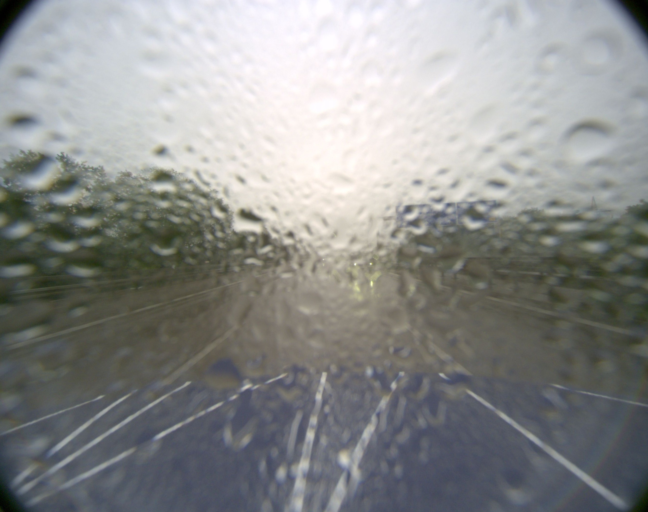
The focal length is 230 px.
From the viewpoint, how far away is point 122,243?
33922 mm

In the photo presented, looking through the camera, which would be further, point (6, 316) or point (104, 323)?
point (6, 316)

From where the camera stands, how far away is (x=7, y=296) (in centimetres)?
781

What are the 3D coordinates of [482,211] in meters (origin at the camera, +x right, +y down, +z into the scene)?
(25.81, -7.73, 37.29)

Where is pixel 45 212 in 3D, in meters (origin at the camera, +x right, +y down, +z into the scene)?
(-40.57, -6.65, 33.00)

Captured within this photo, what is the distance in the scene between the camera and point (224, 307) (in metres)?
7.84

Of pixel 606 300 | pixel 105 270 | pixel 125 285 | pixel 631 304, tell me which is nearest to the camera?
pixel 631 304

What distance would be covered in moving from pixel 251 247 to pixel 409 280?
52.8 metres

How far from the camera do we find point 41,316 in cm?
737

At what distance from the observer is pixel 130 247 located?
3697cm

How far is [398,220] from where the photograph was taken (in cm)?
3770

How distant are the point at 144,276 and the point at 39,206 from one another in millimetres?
38612

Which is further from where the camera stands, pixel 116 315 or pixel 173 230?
pixel 173 230

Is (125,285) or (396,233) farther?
(396,233)

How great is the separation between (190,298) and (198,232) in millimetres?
33811

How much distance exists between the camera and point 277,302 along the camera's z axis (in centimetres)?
858

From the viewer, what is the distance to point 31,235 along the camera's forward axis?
29583mm

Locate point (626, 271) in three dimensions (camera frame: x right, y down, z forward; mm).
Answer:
(6793, 298, 5131)

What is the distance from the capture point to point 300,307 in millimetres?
7356

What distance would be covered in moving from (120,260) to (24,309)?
3470 centimetres

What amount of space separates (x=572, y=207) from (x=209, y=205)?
107m

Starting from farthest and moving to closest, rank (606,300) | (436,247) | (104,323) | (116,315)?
(436,247) → (116,315) → (104,323) → (606,300)

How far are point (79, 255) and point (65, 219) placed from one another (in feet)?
18.0
